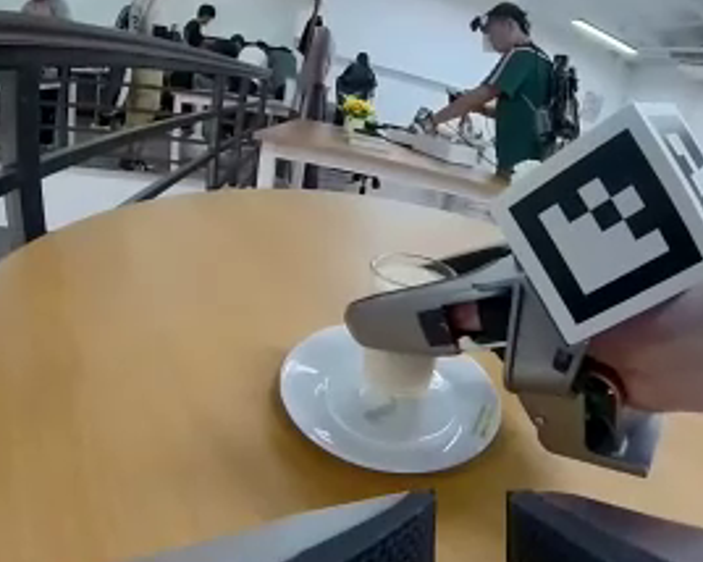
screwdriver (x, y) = Not in the image.
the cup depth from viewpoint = 0.246 m.
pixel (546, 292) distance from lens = 0.131 m.
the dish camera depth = 0.245 m.
